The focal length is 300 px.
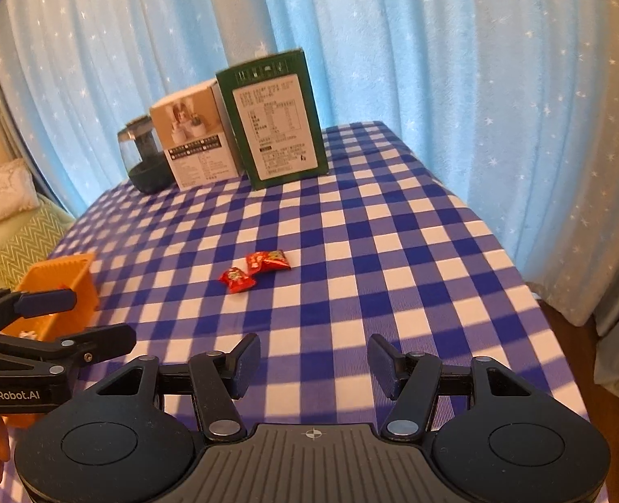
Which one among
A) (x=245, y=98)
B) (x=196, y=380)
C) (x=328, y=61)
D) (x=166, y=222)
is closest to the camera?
(x=196, y=380)

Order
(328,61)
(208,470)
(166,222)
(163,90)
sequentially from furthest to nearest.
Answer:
(163,90)
(328,61)
(166,222)
(208,470)

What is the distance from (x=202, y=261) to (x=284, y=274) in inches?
4.61

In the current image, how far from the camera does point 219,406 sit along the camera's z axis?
63 mm

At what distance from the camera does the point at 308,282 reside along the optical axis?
305mm

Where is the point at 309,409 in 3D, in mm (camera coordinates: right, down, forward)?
(0, 117, 204)

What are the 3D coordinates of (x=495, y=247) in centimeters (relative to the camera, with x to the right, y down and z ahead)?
(20.0, -0.7, 28.4)

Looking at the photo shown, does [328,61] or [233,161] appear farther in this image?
[328,61]

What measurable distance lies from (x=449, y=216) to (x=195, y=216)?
0.367 m

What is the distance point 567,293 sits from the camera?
843 mm

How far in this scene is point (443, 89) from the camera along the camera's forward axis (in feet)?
1.942

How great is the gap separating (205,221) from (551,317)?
1.273m

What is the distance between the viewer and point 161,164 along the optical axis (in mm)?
568

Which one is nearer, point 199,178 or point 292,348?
point 292,348

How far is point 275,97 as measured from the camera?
0.387 metres

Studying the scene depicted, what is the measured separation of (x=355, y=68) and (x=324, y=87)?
0.308ft

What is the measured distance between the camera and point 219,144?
50.3 cm

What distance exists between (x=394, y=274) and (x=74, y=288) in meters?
0.370

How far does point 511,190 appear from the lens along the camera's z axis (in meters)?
0.672

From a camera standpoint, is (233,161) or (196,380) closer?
(196,380)

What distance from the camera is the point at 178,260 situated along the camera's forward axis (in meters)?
0.377

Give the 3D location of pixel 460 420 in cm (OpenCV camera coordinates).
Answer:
(3.3, 3.7, 5.3)

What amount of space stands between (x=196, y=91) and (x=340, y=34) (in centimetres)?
34.1
